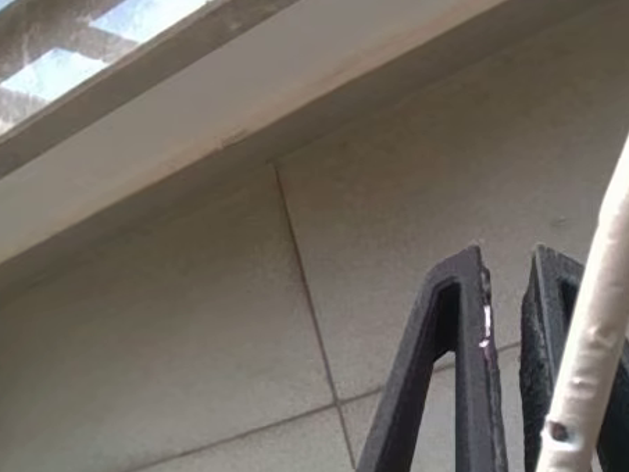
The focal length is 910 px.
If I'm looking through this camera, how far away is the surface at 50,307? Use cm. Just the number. 109.0
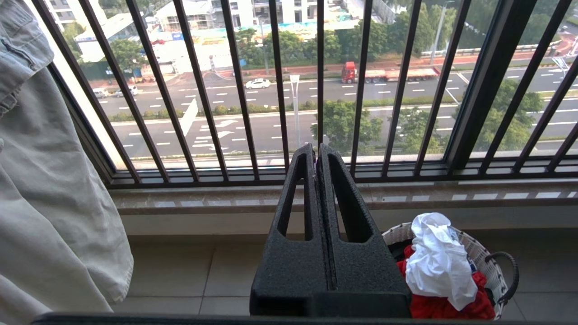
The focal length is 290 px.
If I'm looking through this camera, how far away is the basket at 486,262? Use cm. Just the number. 87.8
